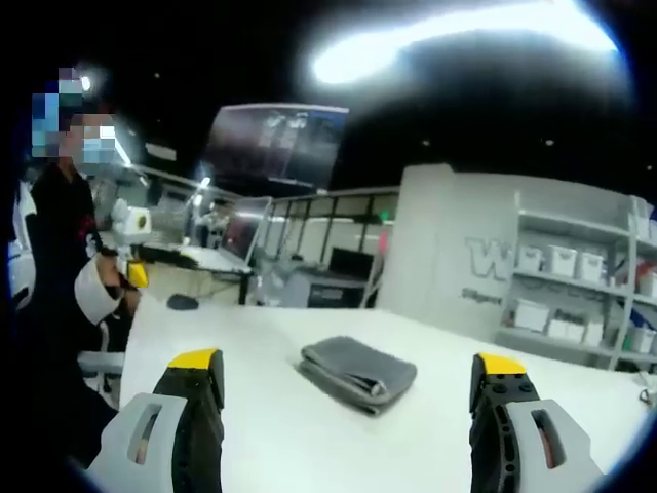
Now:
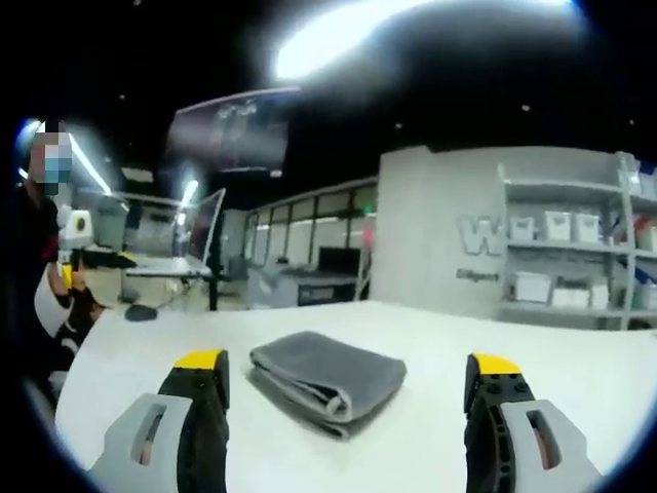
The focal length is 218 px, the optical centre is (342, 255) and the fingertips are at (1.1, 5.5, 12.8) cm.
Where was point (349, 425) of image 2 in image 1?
[380, 406]
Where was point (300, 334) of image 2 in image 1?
[339, 337]
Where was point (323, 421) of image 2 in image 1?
[363, 403]
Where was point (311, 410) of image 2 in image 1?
[355, 394]
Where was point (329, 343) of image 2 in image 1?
[360, 346]
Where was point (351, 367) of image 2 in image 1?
[376, 365]
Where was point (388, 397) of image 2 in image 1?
[402, 392]
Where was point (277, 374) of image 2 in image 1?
[325, 367]
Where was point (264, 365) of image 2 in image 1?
[314, 359]
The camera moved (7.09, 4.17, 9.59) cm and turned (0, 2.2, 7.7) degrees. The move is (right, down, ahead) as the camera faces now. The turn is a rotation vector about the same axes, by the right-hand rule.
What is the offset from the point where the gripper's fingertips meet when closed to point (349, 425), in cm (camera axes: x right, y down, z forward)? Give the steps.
Match in image 1: (380, 406)
Lens distortion: too large to triangulate
Depth ≈ 20.2 cm
Right of the camera ≈ 0.9 cm
Down from the camera ≈ 20.2 cm
Offset = (right, down, depth) − fingertips = (0.9, 20.2, 20.2) − (1.1, 5.5, 12.8) = (-0.2, 14.7, 7.4) cm
Between the fingers? no
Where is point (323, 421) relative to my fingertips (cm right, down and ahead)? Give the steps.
Match in image 1: (363, 403)
Lens distortion: too large to triangulate
Depth ≈ 18.9 cm
Right of the camera ≈ -2.0 cm
Down from the camera ≈ 18.3 cm
Offset = (right, down, depth) − fingertips = (-2.0, 18.3, 18.9) − (1.1, 5.5, 12.8) = (-3.1, 12.8, 6.1) cm
Between the fingers? no
